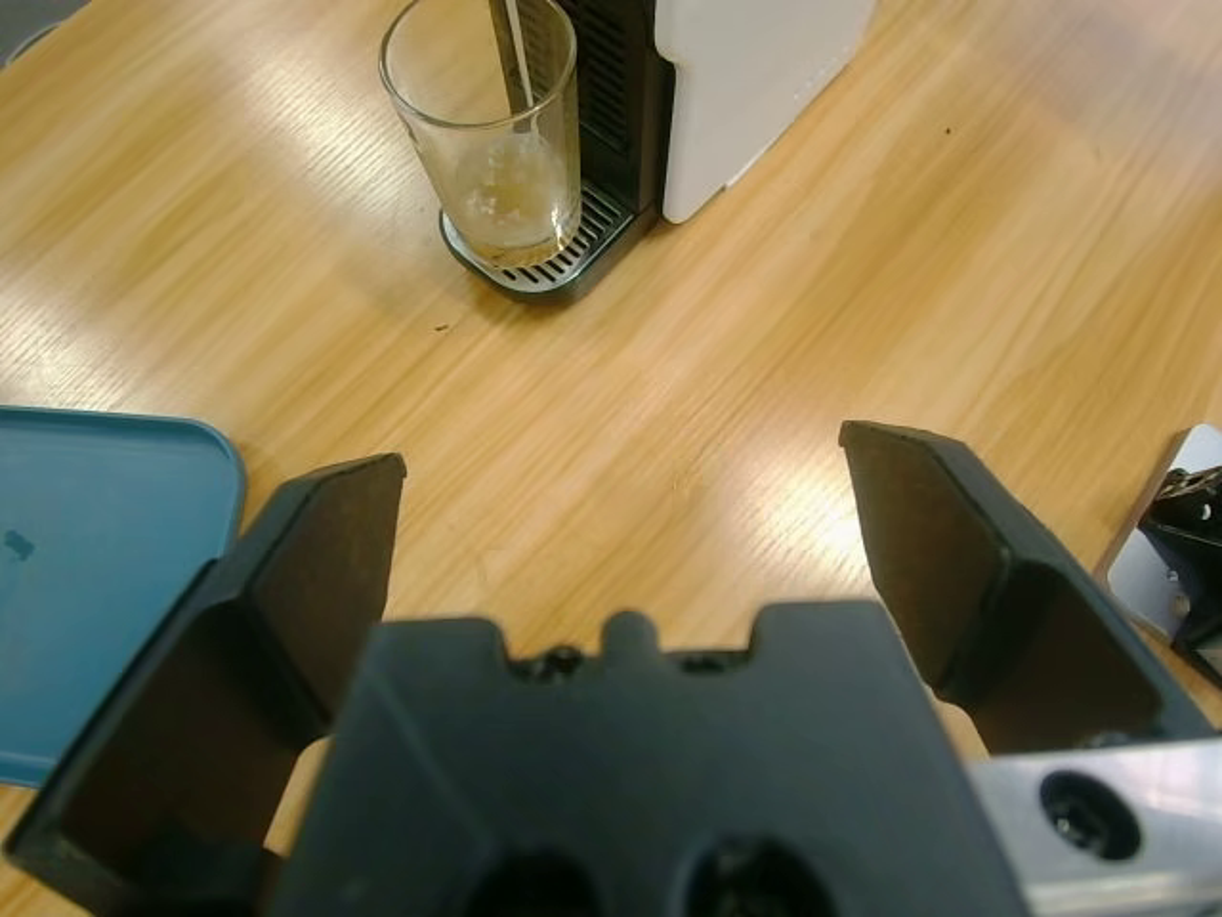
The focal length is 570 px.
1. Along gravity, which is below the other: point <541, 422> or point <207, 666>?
It's point <541, 422>.
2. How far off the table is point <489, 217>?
Its height is 5.9 cm.
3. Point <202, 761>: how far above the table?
Its height is 19.7 cm.
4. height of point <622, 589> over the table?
Its height is 0.0 cm.
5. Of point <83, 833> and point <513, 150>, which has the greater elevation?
It's point <83, 833>.
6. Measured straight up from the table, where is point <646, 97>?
It's 8.9 cm up.
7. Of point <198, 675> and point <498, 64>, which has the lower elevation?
It's point <498, 64>.
